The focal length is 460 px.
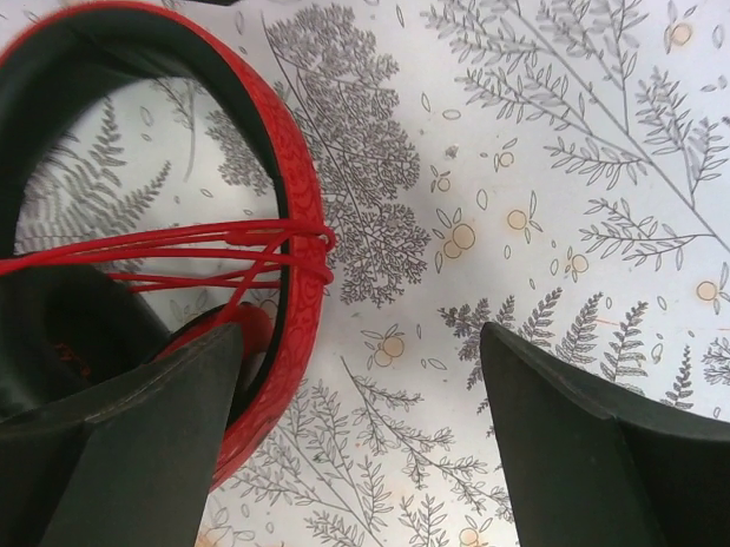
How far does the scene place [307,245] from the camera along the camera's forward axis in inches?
6.29

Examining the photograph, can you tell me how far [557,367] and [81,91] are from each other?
212mm

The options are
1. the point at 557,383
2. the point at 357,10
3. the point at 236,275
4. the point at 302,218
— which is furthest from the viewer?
the point at 236,275

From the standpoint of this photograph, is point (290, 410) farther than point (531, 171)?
Yes

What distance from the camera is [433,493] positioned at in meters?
0.227

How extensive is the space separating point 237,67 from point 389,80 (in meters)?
0.069

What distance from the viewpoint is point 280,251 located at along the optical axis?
16.0 centimetres

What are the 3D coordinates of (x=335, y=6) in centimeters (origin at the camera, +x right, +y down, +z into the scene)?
(-1.2, -11.3, 19.5)

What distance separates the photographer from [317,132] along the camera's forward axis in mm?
204

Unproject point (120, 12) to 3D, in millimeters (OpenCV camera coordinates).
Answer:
(-87, -93, 163)

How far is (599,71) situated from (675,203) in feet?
0.211

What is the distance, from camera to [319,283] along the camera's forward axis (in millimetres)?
172

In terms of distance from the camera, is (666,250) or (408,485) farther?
(408,485)

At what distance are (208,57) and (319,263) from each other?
81 mm

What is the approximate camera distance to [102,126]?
212mm

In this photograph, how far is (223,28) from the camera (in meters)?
0.200

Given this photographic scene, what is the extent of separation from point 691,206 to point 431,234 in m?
0.111

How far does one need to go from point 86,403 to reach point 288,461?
165mm

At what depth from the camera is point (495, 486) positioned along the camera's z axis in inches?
8.80

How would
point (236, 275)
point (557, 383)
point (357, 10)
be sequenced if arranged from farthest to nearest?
point (236, 275) → point (357, 10) → point (557, 383)

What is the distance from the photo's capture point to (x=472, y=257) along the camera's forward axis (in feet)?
0.679

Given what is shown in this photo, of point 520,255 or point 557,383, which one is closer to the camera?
point 557,383

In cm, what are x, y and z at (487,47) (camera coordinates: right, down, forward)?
(5.1, -9.4, 19.2)
